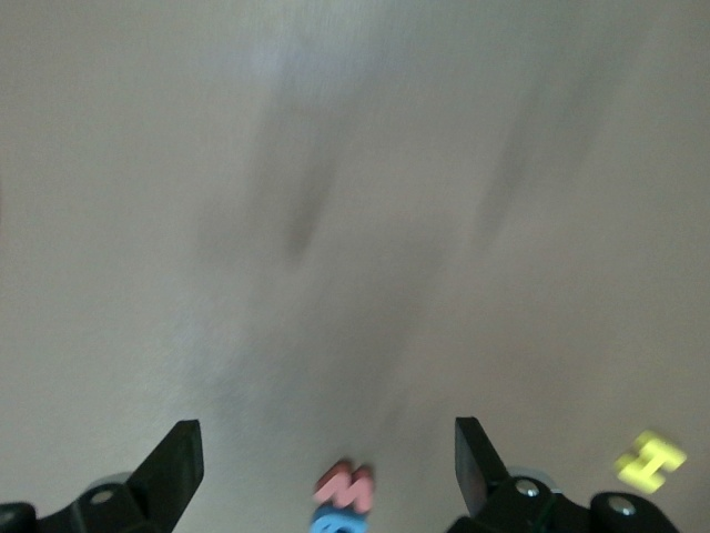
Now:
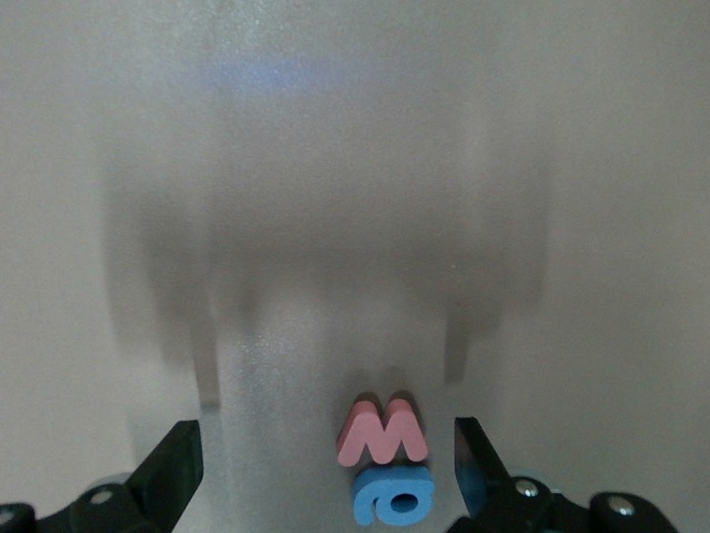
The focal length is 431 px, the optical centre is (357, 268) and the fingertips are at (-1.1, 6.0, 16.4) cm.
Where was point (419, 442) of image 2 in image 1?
[368, 500]
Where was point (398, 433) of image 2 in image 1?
[357, 491]
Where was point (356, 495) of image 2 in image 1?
[314, 522]
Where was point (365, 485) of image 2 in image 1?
[324, 516]
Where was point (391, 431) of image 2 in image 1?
[353, 488]
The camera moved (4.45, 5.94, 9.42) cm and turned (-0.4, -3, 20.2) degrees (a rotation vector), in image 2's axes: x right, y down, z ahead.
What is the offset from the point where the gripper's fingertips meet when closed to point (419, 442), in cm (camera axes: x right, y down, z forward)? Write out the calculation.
Same point in image 1: (368, 500)
Lens distortion: small
Without the rotation = (368, 500) rotated by (0.4, 3, -20.2) degrees = (469, 476)
Shift in x = 469 - 419 = 50 px
Pixels from centre = 469 - 357 = 112 px
Depth = (focal length * move right - pixels from centre * move ahead) / shift = (431 * 4.45 - 112 * 9.42) / 50 = (1917.95 - 1055.04) / 50 = 862.91 / 50 = 17.3 cm
Right of the camera = (x - centre x) * depth / focal length = (419 - 357) * 17.3 / 431 = 2.5 cm
Down from the camera = (y - centre y) * depth / focal length = (442 - 268) * 17.3 / 431 = 7.0 cm
Offset = (right, down, depth) - fingertips = (2.5, 7.0, 17.3) - (-1.1, 6.0, 16.4) = (3.6, 1.0, 0.9) cm
Between the fingers? maybe
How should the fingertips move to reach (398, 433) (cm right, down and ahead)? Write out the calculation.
Same point in image 1: (357, 491)
Lens distortion: small
Without the rotation = (357, 491) rotated by (0.4, 3, -20.2) degrees = (456, 471)
Shift in x = 456 - 398 = 58 px
Pixels from centre = 456 - 357 = 99 px
Depth = (focal length * move right - pixels from centre * move ahead) / shift = (431 * 4.45 - 99 * 9.42) / 58 = (1917.95 - 932.58) / 58 = 985.37 / 58 = 17.0 cm
Right of the camera = (x - centre x) * depth / focal length = (398 - 357) * 17.0 / 431 = 1.6 cm
Down from the camera = (y - centre y) * depth / focal length = (433 - 268) * 17.0 / 431 = 6.5 cm
Offset = (right, down, depth) - fingertips = (1.6, 6.5, 17.0) - (-1.1, 6.0, 16.4) = (2.7, 0.5, 0.6) cm
Between the fingers? maybe
